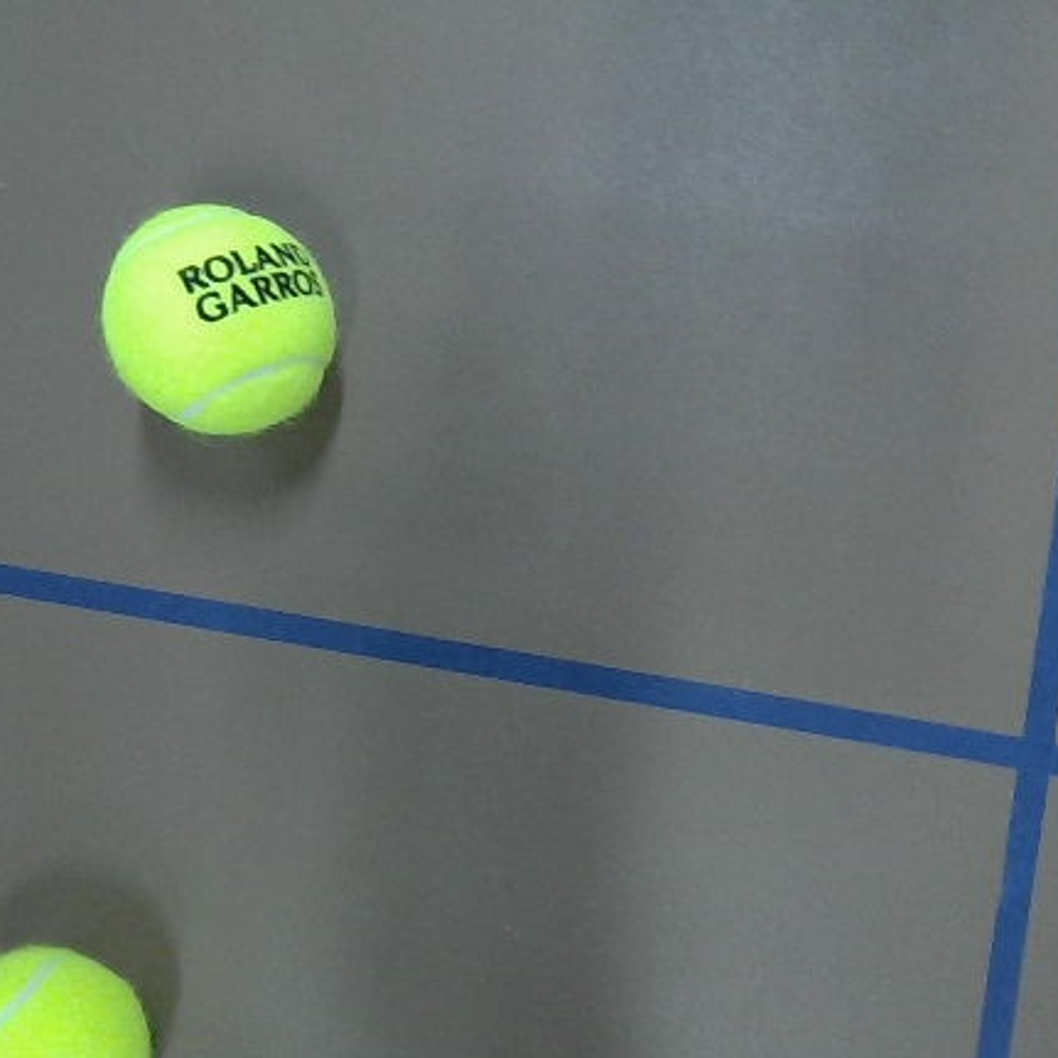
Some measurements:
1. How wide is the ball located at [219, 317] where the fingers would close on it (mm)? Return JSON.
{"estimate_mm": 66}
